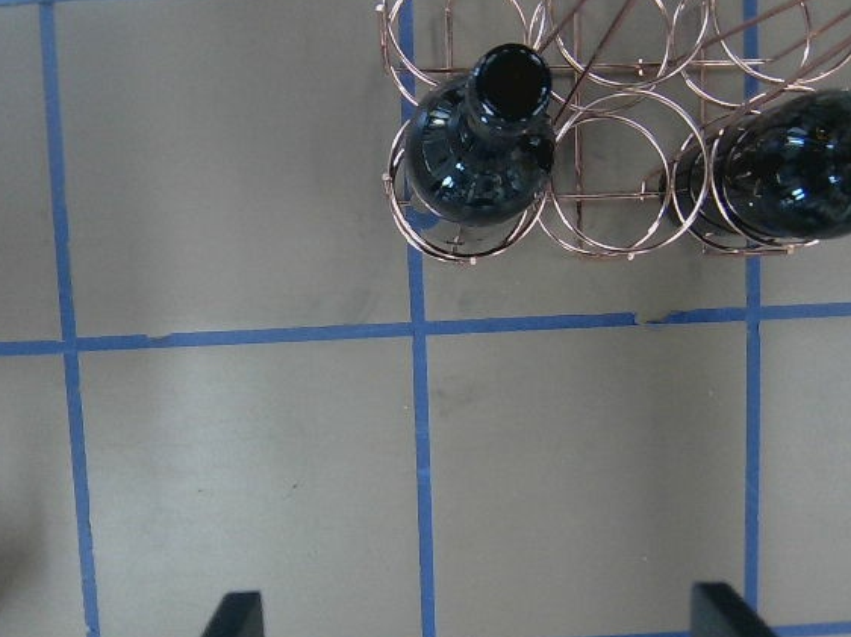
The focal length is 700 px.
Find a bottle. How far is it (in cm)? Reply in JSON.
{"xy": [455, 139], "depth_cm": 30.3}
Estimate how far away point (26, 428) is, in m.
0.49
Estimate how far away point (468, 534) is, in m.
0.51
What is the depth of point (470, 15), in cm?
47.4
